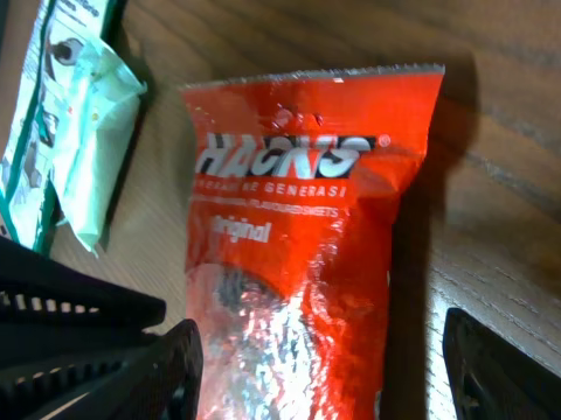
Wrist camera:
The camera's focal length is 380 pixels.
Which one's further back, the point at 198,222 or the point at 285,131?
Answer: the point at 198,222
What's the 3D distance the point at 464,103 to the point at 475,47?
Answer: 1.8 cm
Straight-line distance, the point at 489,209 to the point at 18,75?
Answer: 46.1 cm
The point at 475,47 is how far from the camera?
Answer: 11.5 cm
60 cm — is the point at 18,75 closer than that to the camera? (Y/N)
Answer: Y
How far off is the point at 489,209 from whoever took this picture?
Answer: 11.2 cm
How far does the camera sit from the point at 464,103?
Answer: 11.7 cm
Roughly how far is the point at 198,222 from the point at 279,165 in the actual scene?
Answer: 4.5 cm
